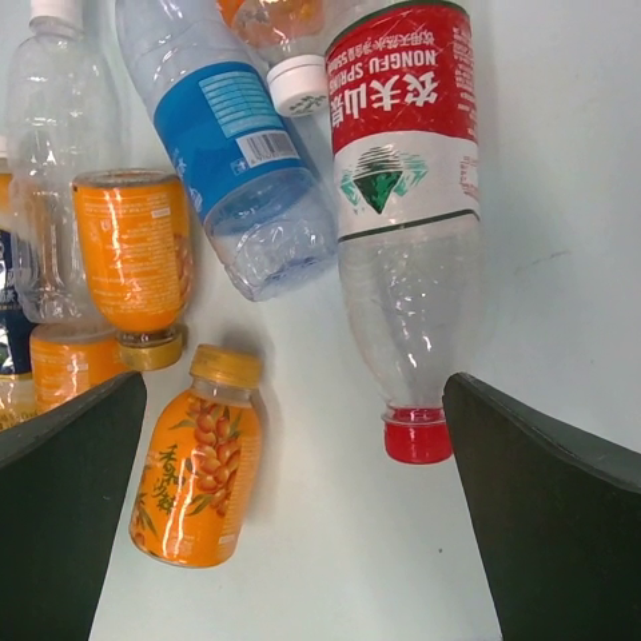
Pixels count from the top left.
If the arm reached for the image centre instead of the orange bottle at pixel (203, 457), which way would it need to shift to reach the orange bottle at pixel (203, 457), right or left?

left

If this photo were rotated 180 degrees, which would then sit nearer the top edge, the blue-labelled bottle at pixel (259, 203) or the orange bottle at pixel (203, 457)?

the orange bottle

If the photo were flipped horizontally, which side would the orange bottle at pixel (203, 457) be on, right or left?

right

